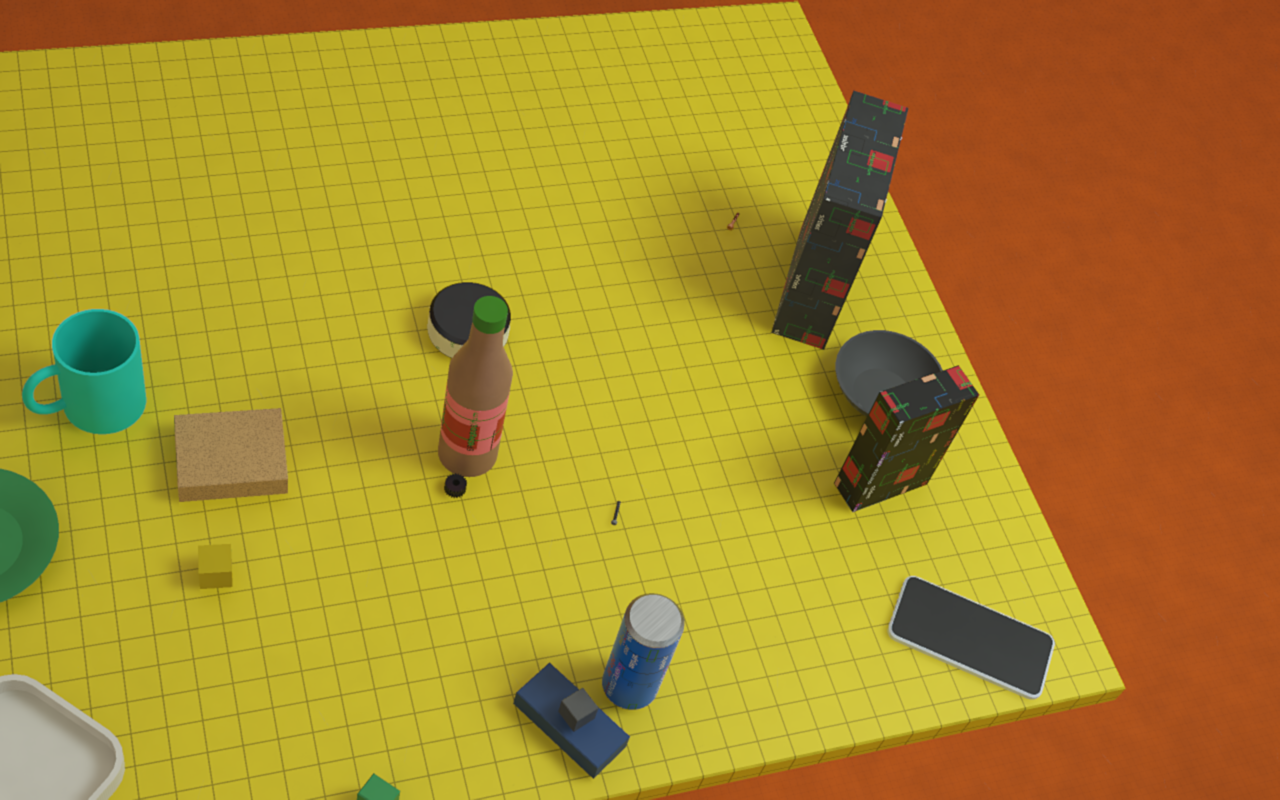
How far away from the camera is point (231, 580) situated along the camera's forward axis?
1510 mm

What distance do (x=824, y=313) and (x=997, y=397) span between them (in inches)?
48.49

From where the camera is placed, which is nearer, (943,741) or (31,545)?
(31,545)

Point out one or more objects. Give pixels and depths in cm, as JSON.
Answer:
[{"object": "block", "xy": [580, 743], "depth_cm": 146.3}, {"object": "box", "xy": [905, 437], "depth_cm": 159.4}]

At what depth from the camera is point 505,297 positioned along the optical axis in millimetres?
1774

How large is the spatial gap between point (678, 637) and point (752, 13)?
990mm

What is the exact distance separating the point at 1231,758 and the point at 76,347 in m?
1.867

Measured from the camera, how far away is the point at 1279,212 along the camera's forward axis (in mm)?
3321

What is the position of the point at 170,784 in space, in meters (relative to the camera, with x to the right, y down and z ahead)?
(-0.400, 0.327, 1.404)

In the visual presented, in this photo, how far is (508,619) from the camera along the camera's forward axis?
1.551 metres

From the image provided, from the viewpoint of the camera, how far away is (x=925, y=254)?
3.082m

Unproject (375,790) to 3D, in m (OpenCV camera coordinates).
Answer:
(-0.224, 0.330, 1.395)

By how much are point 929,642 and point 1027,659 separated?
9.9 centimetres

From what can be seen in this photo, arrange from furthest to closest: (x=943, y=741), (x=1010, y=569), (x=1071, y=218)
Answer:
(x=1071, y=218)
(x=943, y=741)
(x=1010, y=569)

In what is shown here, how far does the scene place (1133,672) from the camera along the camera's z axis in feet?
8.626

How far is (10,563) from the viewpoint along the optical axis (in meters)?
1.491

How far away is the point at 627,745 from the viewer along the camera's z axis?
1498mm

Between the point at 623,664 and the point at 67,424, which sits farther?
the point at 67,424
